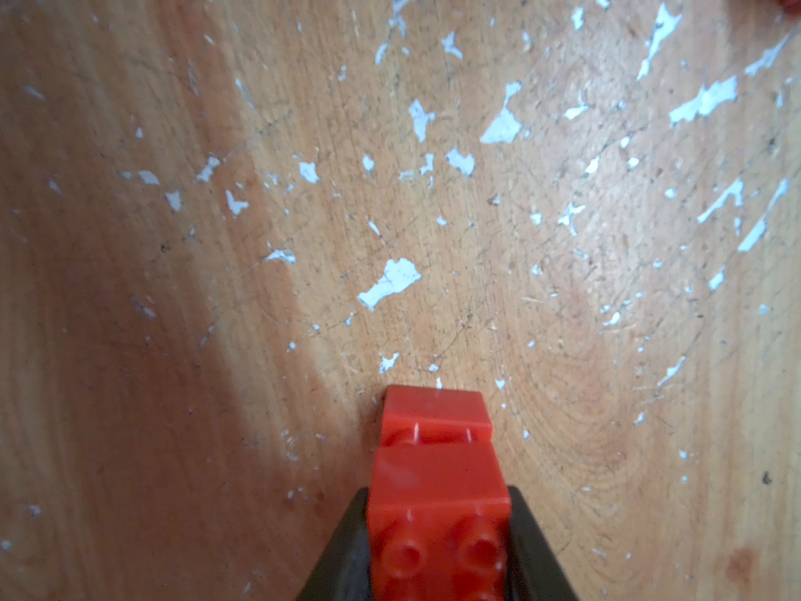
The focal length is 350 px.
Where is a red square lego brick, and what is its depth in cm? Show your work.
Location: (427, 415)
Endpoints: (382, 415), (488, 415)
Span in the image = 488 - 382 = 106 px
True span ~ 3.0 cm
Depth = focal length * true span / span in the image = 350 * 3.0 / 106 = 9.9 cm
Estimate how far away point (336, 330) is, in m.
0.11
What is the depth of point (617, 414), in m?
0.12
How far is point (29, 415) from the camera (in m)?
0.11
